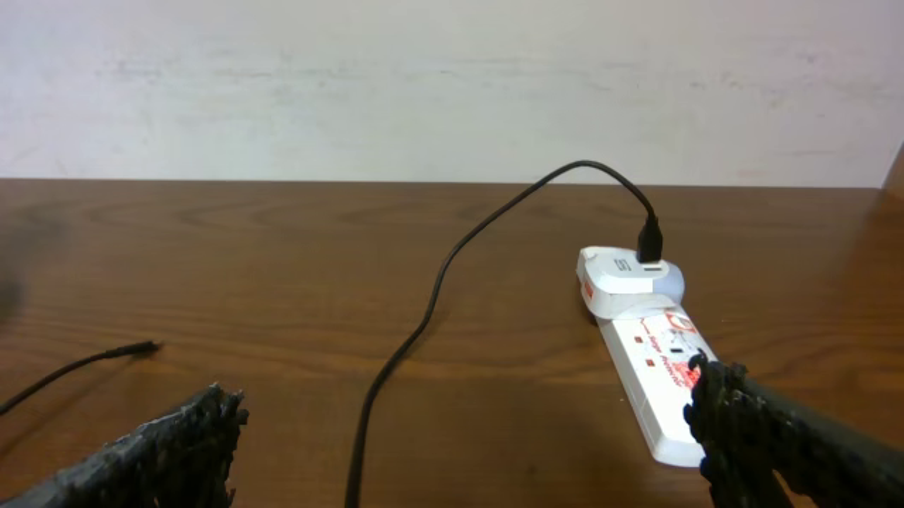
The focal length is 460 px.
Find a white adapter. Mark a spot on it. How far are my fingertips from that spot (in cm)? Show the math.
Where the fingertips would meet: pixel (446, 420), depth: about 9.5 cm
White adapter: pixel (632, 291), depth: about 32.4 cm
Forward = object depth - fingertip depth = 32.4 - 9.5 = 22.9 cm
Right of the fingertips: about 13.1 cm
Down from the fingertips: about -0.7 cm
Total distance = sqrt(forward^2 + right^2 + down^2) = sqrt(22.9^2 + 13.1^2 + (-0.7)^2) = 26.4 cm
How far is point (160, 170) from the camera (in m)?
0.615
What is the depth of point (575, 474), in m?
0.259
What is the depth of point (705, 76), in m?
0.540
